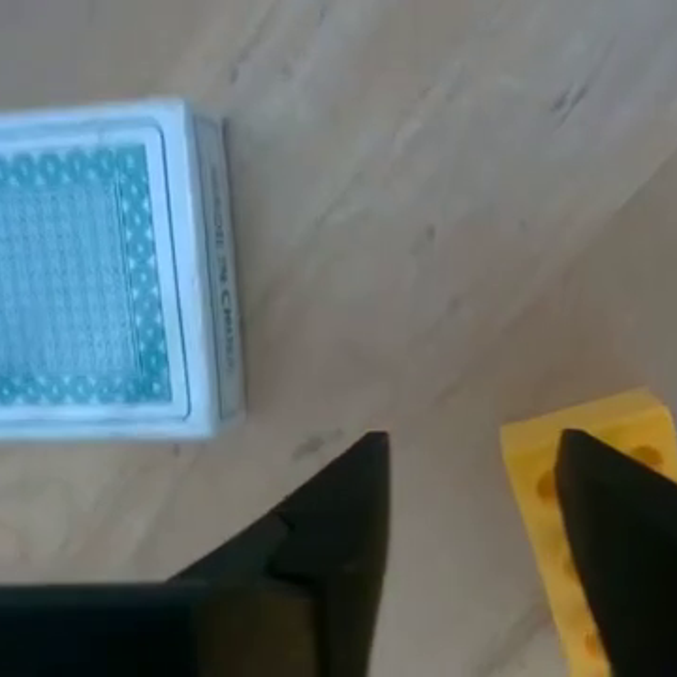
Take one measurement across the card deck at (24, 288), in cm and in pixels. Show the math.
Physical span: about 6.8 cm
Endpoints: (23, 112), (25, 438)
Span in the image = sqrt((25 - 23)^2 + (438 - 112)^2) = 326 px
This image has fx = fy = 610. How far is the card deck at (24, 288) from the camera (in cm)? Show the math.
Distance from the camera = focal length * physical span / span in the image = 610 * 6.8 / 326 = 12.7 cm
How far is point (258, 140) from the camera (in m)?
0.134
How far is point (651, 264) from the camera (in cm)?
12.7
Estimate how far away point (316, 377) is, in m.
0.141
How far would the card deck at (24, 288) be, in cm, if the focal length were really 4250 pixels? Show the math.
Distance from the camera = focal length * physical span / span in the image = 4250 * 6.8 / 326 = 88.7 cm
